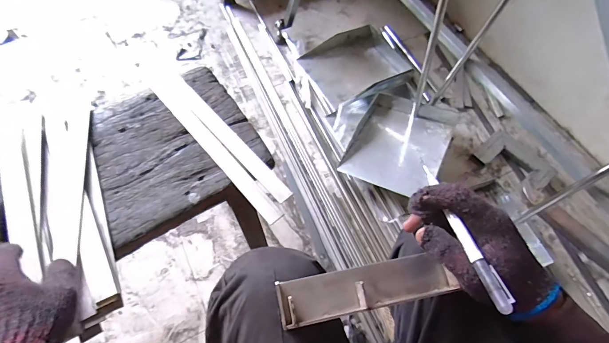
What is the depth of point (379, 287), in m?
0.332
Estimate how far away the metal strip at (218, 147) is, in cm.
51.9
